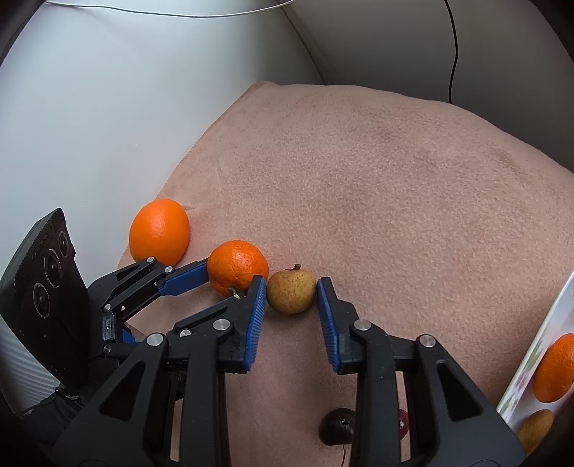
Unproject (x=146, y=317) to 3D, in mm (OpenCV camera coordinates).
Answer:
(-161, 102, 197)

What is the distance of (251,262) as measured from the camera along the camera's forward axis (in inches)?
5.10

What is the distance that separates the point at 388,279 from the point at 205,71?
0.32m

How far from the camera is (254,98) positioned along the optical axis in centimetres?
27.0

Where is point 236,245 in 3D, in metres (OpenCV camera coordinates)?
(-0.032, 0.012, 0.136)

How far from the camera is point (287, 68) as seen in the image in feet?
1.04

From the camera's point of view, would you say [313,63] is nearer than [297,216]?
No

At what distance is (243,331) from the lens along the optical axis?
0.07 meters

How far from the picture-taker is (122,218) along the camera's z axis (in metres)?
0.24

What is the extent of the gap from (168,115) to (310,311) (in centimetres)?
28.3

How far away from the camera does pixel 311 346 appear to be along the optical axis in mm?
117

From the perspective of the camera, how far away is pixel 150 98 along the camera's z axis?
203mm

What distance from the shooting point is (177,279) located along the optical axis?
0.14 meters

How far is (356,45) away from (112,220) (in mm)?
441

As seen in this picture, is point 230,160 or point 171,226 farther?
point 230,160

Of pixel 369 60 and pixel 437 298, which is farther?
pixel 369 60

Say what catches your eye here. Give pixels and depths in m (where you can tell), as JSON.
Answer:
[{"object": "plate", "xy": [527, 370]}, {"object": "blanket", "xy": [394, 187], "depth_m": 0.130}, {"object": "small pear", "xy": [291, 292], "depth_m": 0.117}]

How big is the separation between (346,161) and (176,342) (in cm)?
15.5
